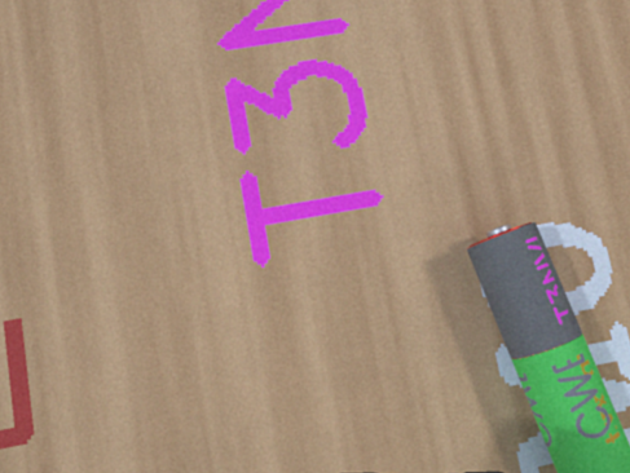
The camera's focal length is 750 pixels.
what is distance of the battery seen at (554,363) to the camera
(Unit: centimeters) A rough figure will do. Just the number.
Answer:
14
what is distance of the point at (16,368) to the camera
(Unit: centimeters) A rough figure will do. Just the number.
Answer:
15
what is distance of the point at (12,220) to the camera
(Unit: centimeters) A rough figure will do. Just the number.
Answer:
15
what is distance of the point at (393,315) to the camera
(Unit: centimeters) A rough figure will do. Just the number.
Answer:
15
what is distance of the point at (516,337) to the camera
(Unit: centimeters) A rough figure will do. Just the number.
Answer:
14
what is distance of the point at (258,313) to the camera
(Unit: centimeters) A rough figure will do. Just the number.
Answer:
15
